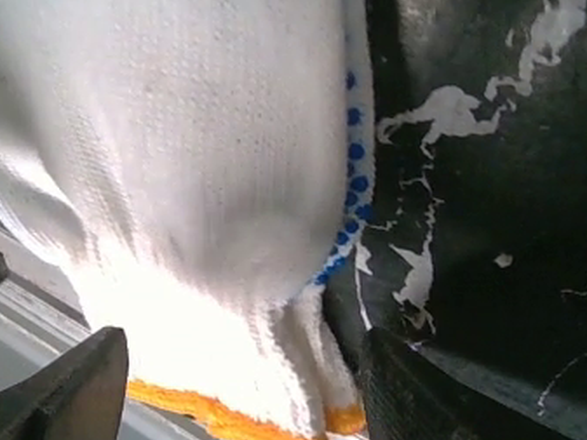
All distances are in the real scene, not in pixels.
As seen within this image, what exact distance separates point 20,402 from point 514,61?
0.292 feet

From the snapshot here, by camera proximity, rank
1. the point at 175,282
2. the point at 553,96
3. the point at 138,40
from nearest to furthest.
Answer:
1. the point at 553,96
2. the point at 138,40
3. the point at 175,282

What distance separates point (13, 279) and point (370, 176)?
0.587ft

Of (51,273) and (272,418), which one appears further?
(51,273)

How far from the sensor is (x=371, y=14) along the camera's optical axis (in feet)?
0.38

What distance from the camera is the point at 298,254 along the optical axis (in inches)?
5.37

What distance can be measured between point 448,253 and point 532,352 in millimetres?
26

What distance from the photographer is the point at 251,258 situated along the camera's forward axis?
14.2 cm

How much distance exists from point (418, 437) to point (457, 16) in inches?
2.52

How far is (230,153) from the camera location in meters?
0.13

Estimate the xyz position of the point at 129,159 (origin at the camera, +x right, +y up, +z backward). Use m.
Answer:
(-0.035, 0.013, -0.144)

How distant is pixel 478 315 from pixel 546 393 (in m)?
0.02

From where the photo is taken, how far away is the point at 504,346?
0.14 metres

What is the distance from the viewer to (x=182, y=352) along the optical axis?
0.17 meters

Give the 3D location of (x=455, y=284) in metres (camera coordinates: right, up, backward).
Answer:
(0.032, -0.013, -0.137)

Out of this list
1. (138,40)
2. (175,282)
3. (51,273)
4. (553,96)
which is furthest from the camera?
(51,273)

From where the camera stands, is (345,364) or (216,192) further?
(345,364)

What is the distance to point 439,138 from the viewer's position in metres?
0.12

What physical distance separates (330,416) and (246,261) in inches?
2.06

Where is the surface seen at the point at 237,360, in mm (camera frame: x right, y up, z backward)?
(-14, -34, -163)

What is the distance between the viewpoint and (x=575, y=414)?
0.457ft

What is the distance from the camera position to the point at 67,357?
4.63 inches

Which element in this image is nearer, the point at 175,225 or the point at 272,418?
the point at 175,225
